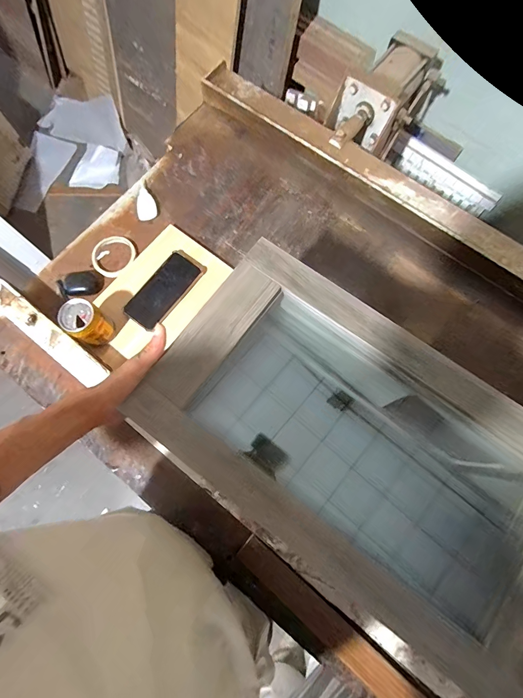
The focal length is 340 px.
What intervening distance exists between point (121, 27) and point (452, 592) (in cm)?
205.6

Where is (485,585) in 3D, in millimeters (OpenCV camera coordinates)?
(255, 269, 389)

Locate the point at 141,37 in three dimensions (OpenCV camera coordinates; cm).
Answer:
(-49.0, -126.6, 138.7)

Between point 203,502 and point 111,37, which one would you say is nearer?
point 203,502

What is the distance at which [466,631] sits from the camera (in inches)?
14.80

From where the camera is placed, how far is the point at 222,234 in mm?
741

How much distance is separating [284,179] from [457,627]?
0.821 meters

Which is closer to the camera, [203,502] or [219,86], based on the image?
[203,502]

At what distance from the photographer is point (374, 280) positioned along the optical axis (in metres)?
0.715

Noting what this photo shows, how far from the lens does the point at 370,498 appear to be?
46.0 centimetres

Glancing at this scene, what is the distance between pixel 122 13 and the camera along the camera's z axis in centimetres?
137.5

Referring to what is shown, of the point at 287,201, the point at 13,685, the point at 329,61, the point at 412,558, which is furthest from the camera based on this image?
the point at 329,61

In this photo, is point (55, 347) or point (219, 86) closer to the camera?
point (55, 347)

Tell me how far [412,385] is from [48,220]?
1.927 m

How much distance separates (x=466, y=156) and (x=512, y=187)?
0.537 ft

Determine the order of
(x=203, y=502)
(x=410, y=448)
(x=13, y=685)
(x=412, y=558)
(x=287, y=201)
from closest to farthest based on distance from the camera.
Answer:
(x=13, y=685), (x=412, y=558), (x=410, y=448), (x=203, y=502), (x=287, y=201)

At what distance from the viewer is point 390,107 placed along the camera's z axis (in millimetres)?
758

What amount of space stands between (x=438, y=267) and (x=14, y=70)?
2588mm

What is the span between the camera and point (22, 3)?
5.549 feet

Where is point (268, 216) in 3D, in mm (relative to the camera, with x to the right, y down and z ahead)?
(15, -293, 753)

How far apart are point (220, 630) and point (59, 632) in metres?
0.247

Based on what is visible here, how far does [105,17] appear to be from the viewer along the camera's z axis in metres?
1.416

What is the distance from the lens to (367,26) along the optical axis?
3.286 ft
